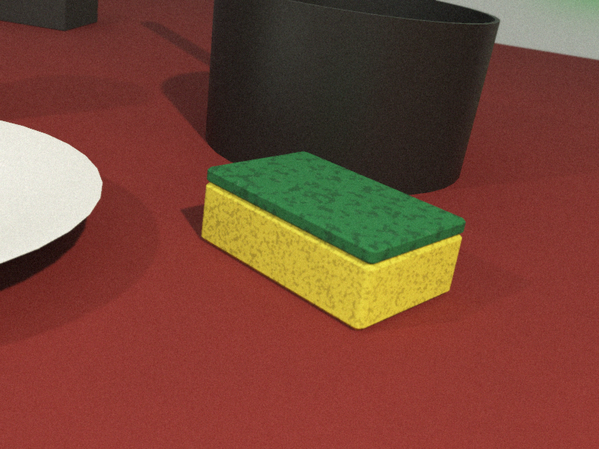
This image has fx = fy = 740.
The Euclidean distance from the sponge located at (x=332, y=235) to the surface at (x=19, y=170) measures 16 cm.
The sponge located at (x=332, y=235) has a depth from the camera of 27 cm.
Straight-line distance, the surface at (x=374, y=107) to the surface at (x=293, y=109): 4 cm.
